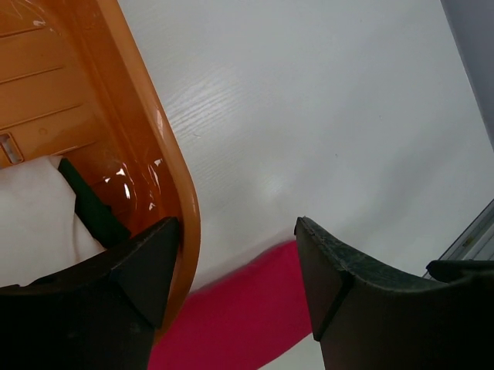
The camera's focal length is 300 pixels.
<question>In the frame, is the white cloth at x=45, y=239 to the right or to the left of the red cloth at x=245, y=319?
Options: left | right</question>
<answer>left</answer>
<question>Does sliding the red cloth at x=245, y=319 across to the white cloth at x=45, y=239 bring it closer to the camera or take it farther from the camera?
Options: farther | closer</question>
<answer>closer</answer>
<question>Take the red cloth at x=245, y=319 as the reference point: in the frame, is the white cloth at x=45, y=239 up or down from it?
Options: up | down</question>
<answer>up</answer>
